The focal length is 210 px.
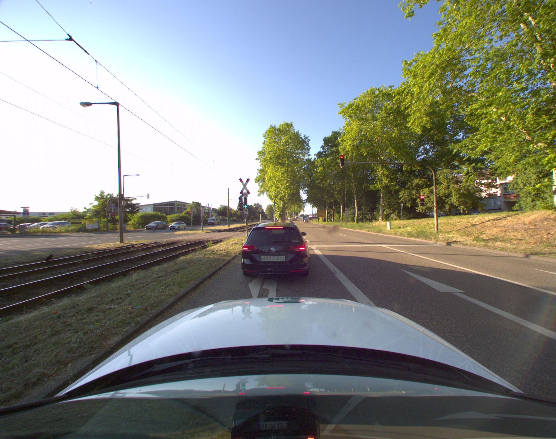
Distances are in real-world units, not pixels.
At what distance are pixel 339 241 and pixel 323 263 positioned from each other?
23.2 feet

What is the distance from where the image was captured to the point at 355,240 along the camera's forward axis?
14.3 metres

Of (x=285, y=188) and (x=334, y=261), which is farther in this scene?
(x=285, y=188)

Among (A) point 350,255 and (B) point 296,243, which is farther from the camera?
(A) point 350,255

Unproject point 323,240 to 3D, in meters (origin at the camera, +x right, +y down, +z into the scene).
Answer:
(2.84, 1.53, 14.32)

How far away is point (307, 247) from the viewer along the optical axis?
17.7ft

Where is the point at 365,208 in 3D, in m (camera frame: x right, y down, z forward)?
(20.38, -2.48, 50.45)

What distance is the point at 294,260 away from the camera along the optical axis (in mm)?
4794

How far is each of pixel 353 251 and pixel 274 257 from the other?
18.9ft

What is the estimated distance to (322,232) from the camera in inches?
915

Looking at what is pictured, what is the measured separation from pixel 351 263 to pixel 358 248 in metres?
3.66

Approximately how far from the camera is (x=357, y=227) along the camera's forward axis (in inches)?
1124

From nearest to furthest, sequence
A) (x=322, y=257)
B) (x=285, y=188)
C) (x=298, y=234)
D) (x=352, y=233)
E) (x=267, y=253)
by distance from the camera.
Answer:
(x=267, y=253)
(x=298, y=234)
(x=322, y=257)
(x=352, y=233)
(x=285, y=188)

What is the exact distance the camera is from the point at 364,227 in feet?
88.6

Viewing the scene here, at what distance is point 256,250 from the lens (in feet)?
16.0

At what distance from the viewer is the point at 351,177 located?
40910 millimetres

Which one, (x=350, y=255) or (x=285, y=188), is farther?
(x=285, y=188)

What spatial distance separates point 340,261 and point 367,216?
46.8m

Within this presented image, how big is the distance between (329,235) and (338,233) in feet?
6.70

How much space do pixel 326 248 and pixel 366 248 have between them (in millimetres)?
1897

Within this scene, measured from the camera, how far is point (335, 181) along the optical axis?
56.2m

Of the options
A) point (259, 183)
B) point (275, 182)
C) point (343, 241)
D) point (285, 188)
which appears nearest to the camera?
point (343, 241)

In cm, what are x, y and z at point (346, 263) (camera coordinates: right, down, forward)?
(223, 152, 714)
